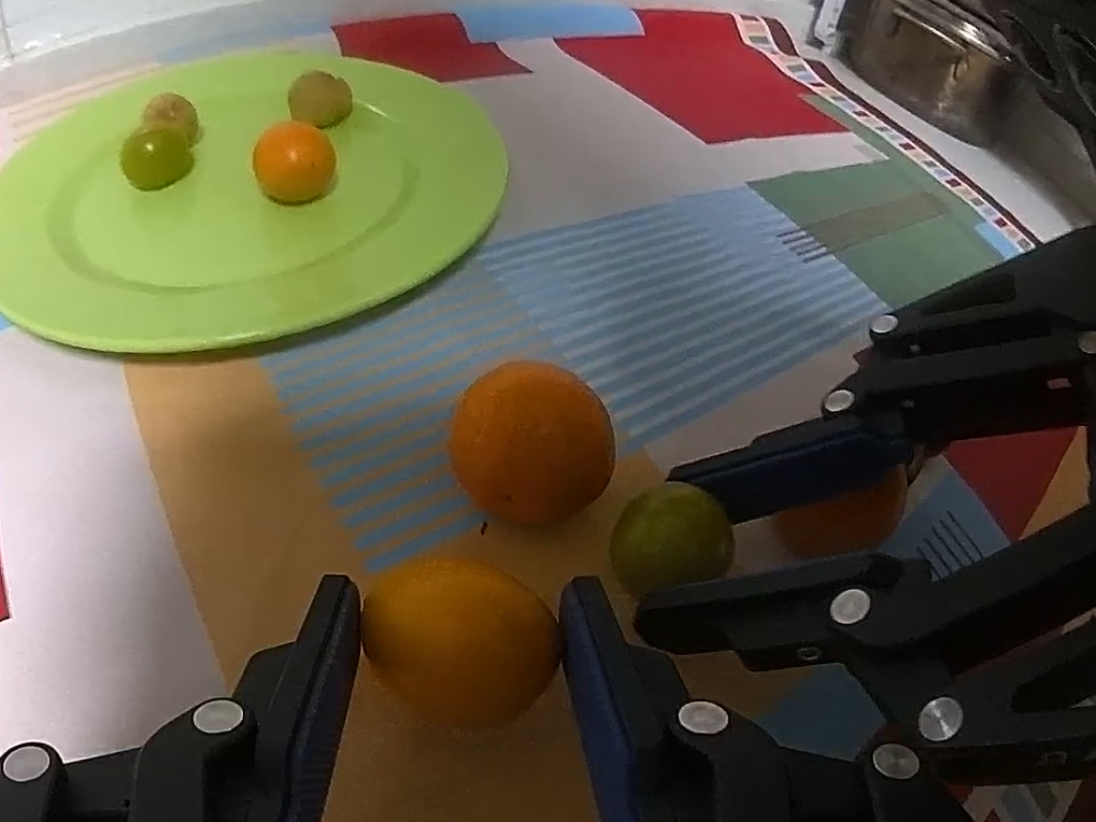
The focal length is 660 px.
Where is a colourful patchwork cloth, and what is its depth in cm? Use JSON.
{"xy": [575, 211], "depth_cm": 25.8}
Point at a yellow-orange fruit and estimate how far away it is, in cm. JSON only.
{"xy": [461, 638], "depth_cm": 10.9}
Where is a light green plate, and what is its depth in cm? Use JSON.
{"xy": [56, 279], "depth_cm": 18.9}
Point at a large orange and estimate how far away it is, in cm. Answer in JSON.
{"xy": [534, 440], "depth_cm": 14.2}
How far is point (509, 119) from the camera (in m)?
0.31
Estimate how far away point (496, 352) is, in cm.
20.3
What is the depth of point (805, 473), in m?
0.13
